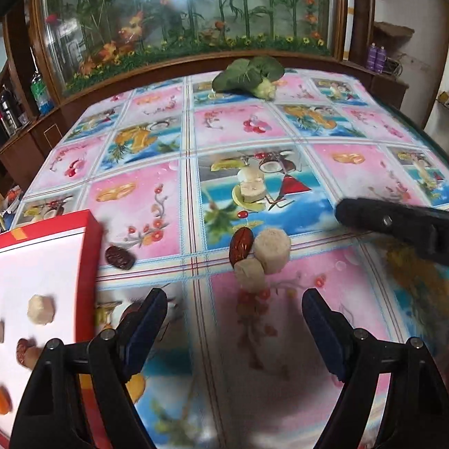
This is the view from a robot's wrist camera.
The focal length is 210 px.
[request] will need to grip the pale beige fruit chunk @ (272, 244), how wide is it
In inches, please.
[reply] Around 1.0in across.
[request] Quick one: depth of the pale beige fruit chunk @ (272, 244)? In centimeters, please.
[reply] I'd say 14.0cm.
